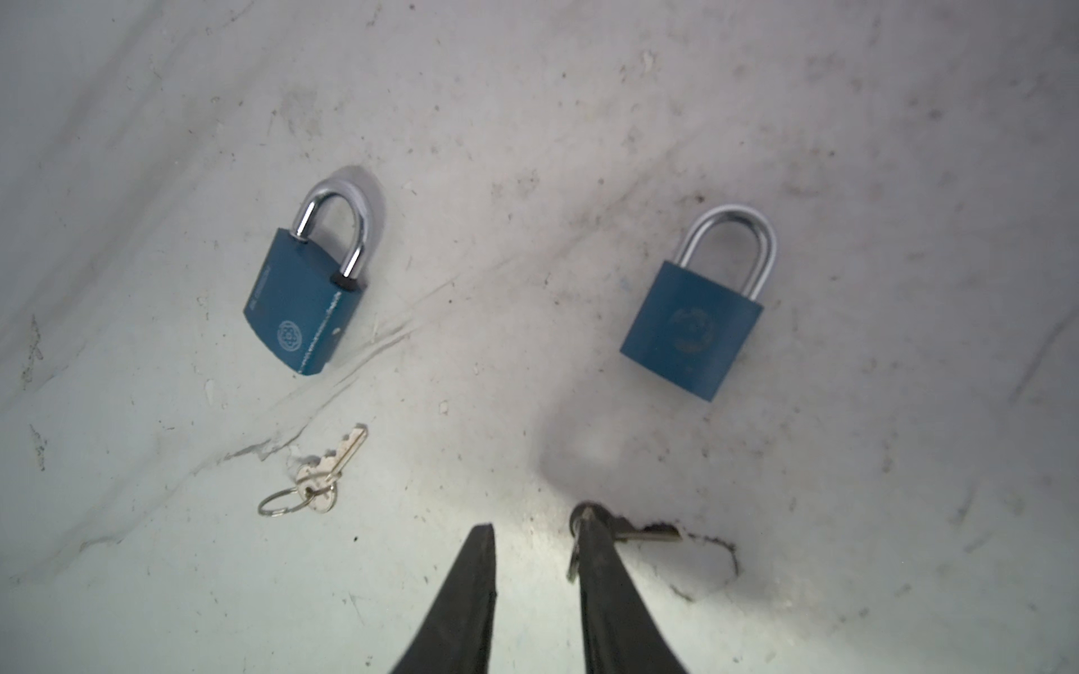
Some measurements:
Measure longest side of the big padlock located at x=694, y=319. Round it.
about 0.04 m
The big padlock located at x=694, y=319 is how far from the camera? Round it.
about 0.09 m
